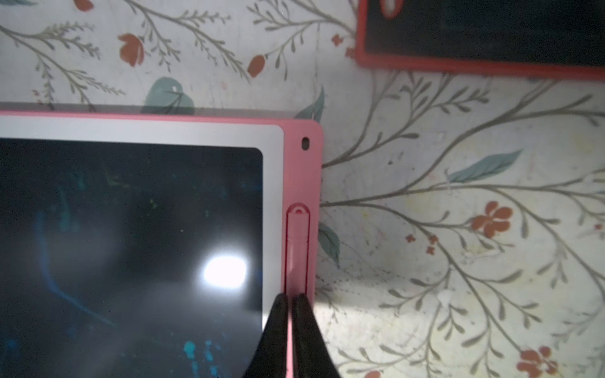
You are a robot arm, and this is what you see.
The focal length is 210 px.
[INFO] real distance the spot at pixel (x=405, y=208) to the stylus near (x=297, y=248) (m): 0.050
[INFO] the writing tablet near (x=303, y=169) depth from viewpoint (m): 0.085
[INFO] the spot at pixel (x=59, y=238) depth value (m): 0.098
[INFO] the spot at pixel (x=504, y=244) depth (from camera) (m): 0.093
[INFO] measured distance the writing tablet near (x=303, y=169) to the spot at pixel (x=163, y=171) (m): 0.058
